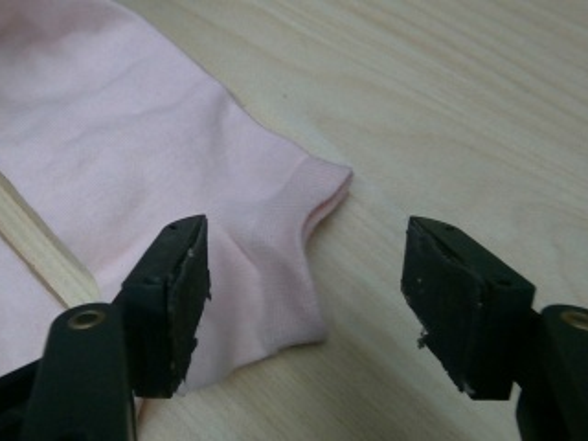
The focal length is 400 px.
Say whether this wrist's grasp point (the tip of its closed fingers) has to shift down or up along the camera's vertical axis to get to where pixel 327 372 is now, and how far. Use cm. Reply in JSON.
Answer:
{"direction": "down", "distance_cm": 3.7}

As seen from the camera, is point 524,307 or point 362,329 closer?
point 524,307

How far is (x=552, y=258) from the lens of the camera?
13.0cm

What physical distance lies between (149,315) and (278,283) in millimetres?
63

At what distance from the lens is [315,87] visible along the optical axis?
155 millimetres

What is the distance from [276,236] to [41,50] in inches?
5.41

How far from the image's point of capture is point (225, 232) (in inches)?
5.14

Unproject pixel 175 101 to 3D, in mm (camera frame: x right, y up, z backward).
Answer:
(-46, 45, -150)

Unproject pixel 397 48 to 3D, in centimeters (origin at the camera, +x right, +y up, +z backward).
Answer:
(4.1, 6.8, -15.9)

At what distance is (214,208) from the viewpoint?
0.438 feet

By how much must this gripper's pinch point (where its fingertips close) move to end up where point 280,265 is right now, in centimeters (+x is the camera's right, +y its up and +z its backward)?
(-0.7, -0.6, -1.4)

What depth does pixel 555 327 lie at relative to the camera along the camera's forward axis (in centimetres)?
6.5

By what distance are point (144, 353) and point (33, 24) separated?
0.179 metres

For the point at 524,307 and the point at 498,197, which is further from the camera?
the point at 498,197

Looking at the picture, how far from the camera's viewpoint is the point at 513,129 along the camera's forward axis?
0.478ft

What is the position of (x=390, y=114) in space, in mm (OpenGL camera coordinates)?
(35, 39, -150)

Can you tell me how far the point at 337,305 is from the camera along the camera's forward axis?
0.127 meters

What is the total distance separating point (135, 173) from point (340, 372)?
3.76 inches

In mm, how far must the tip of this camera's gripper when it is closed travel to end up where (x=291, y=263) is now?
15

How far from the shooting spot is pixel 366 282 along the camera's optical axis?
12.9 centimetres

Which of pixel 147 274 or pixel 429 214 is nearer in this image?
pixel 147 274

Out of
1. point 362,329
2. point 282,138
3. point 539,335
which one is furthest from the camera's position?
point 282,138

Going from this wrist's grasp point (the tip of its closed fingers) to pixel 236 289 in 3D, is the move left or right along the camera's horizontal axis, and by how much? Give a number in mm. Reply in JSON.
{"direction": "left", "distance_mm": 21}

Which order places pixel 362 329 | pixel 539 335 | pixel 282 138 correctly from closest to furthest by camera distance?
pixel 539 335 < pixel 362 329 < pixel 282 138

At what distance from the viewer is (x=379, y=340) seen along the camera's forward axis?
123 mm

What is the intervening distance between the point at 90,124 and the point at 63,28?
5.7cm

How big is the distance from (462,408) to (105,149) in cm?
14.4
